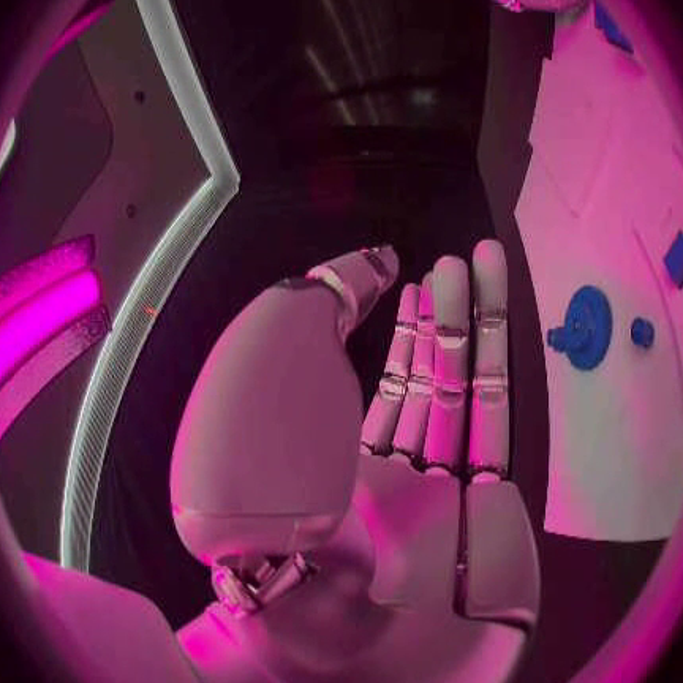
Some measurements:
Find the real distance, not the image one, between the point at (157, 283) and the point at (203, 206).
55.5 cm
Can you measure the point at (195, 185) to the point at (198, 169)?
10.2 cm
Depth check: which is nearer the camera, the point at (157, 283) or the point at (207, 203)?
The point at (157, 283)
